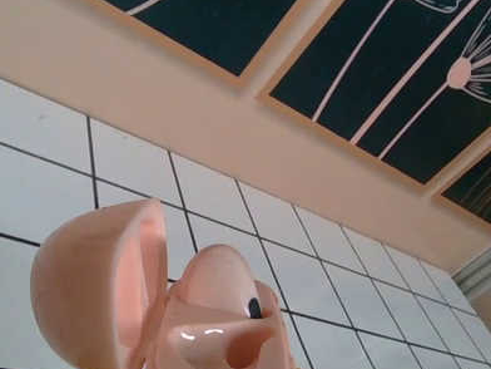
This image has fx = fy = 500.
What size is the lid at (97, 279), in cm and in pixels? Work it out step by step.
Real size ≈ 2.7 cm
Opposite edges: (71, 364), (122, 204)
Apparent size = √((122 − 71)² + (364 − 204)²) = 168 px
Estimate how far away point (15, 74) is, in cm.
46.4
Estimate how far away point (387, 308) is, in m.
0.619
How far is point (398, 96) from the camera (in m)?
0.581
